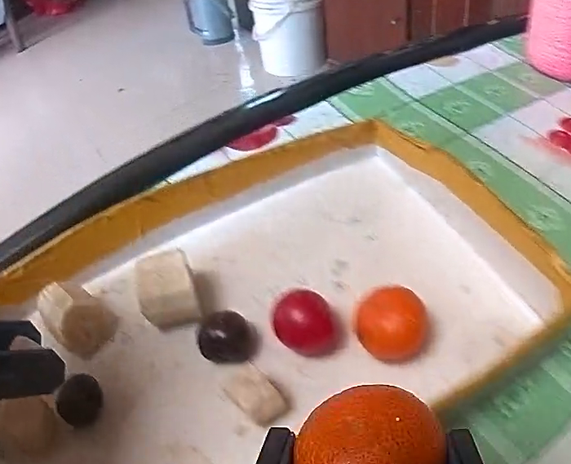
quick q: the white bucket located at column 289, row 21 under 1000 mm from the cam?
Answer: no
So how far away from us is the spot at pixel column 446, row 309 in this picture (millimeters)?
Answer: 246 mm
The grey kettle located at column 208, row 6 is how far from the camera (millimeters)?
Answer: 2213 mm
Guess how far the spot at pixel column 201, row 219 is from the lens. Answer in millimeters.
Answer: 312 mm
